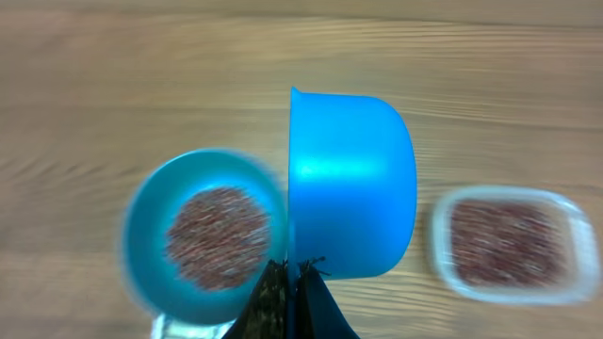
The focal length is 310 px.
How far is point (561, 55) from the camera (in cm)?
45.7
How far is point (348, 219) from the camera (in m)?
0.098
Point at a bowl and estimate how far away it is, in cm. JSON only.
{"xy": [203, 169], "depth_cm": 33.7}
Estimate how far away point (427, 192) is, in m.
0.402
